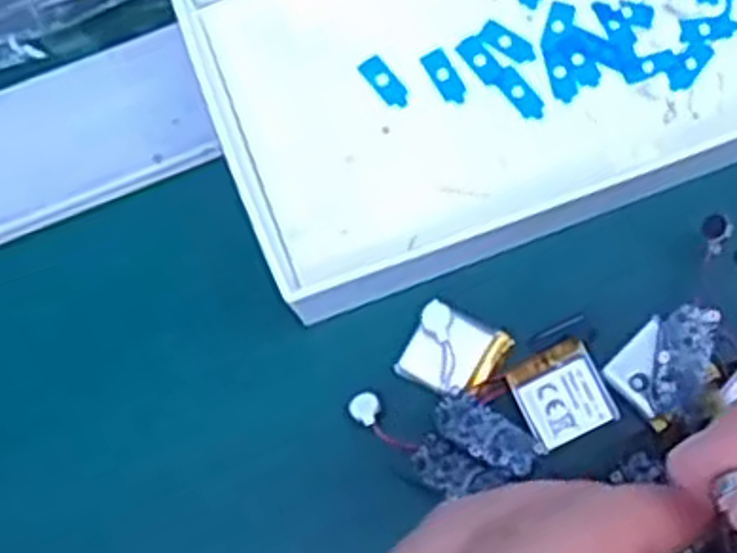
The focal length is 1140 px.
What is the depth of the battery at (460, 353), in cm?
28.6
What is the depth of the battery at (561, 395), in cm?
28.3
